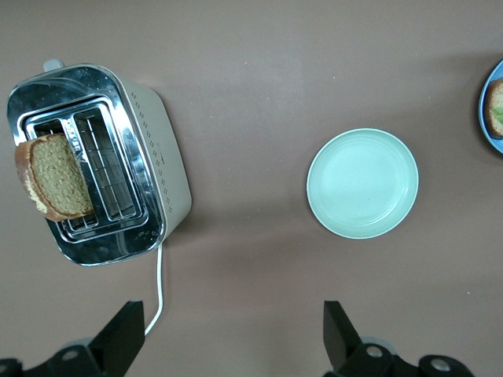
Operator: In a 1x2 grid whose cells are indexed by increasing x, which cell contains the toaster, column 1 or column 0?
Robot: Column 0.
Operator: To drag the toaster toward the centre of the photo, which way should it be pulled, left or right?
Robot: Right.
